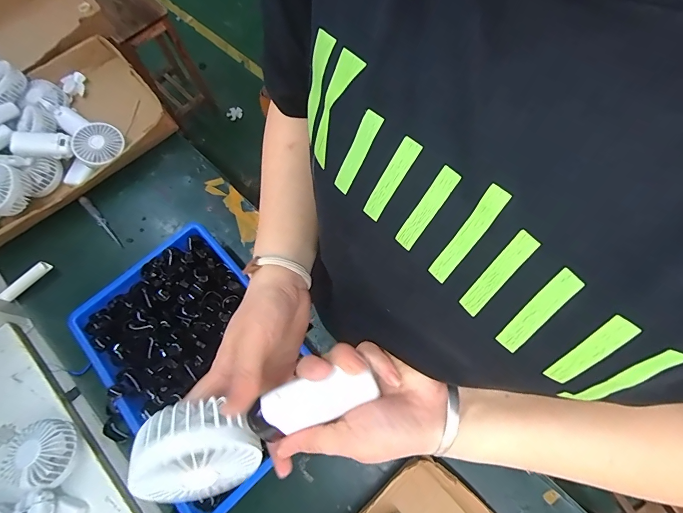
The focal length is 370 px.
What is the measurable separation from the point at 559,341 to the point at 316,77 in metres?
0.190

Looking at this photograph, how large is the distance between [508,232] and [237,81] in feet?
5.936

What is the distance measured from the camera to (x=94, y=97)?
2.613ft

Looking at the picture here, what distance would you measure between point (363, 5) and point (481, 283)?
0.489 feet

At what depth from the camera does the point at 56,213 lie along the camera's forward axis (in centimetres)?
69.2

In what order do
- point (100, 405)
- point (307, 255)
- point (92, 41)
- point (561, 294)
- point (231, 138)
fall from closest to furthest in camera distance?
point (561, 294)
point (307, 255)
point (100, 405)
point (92, 41)
point (231, 138)

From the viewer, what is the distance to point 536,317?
0.586ft

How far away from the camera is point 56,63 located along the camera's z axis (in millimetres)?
769

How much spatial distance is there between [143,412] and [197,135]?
133.9 centimetres

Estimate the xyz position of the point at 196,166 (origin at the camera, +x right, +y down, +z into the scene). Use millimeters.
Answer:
(-278, -173, 716)

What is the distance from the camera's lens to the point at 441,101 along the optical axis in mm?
180

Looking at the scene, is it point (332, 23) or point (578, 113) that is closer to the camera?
point (578, 113)

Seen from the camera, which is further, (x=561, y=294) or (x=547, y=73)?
(x=561, y=294)

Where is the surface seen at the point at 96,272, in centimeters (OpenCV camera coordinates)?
(-44.2, 2.8, 67.1)

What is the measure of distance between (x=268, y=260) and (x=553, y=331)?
22.6 centimetres

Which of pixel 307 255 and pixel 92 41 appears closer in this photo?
pixel 307 255

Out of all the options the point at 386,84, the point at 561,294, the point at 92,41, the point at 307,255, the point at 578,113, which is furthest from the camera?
the point at 92,41

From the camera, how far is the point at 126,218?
0.682m

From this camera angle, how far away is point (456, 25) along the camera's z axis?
0.162 metres

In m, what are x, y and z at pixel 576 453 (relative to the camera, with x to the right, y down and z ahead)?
(0.160, 0.134, 0.253)

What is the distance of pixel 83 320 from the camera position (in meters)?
0.566

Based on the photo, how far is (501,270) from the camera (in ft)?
0.617

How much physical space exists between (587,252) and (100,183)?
31.30 inches
